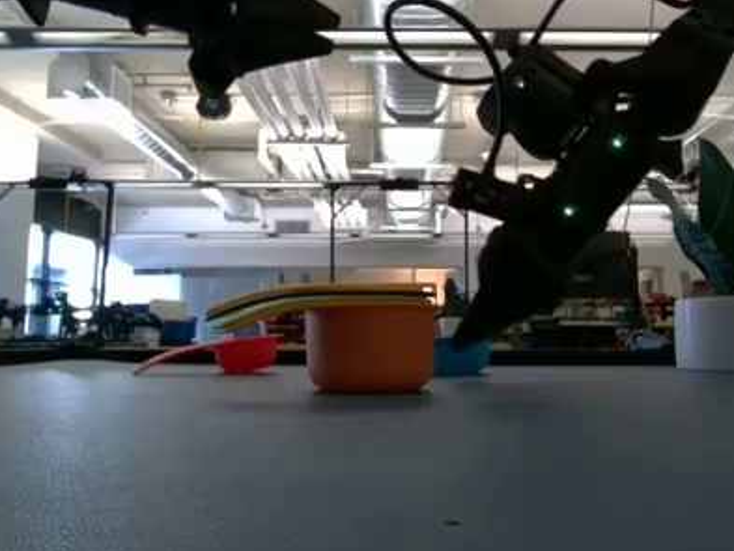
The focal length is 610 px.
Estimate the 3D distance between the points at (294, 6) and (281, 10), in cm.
1.2
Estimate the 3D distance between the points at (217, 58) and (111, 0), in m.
0.085
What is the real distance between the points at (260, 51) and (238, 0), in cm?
6.9
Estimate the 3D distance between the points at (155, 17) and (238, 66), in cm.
6.6
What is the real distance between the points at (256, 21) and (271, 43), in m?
0.048
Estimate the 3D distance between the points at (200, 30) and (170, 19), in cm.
2.2
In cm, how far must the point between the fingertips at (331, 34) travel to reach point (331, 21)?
1.9
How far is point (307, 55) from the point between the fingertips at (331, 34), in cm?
2.6
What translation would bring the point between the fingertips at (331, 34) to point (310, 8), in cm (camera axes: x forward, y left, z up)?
-2.6, 1.2, 0.9
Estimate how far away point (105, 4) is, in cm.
42.7
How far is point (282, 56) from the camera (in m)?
0.475
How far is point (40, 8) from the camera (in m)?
0.428
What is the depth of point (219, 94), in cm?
51.8
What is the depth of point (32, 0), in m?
0.414
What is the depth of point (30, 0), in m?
0.412
